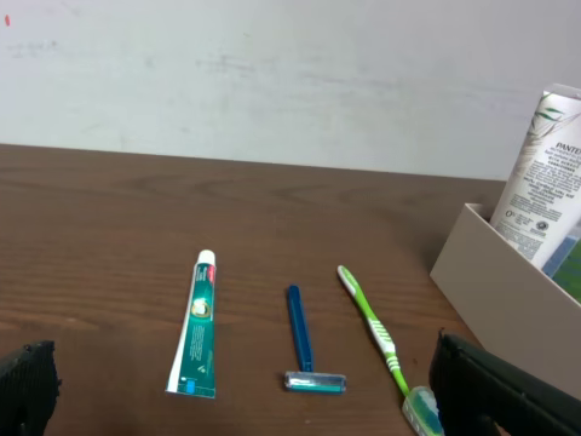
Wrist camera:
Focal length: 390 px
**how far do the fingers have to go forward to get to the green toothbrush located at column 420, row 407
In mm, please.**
111 millimeters

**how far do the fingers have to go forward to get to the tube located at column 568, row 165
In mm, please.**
215 millimeters

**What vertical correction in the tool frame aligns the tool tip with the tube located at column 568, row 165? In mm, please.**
down by 22 millimeters

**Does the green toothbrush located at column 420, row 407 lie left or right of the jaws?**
right

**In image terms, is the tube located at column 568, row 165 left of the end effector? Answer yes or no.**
no

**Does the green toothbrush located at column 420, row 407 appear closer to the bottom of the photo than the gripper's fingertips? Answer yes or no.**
yes

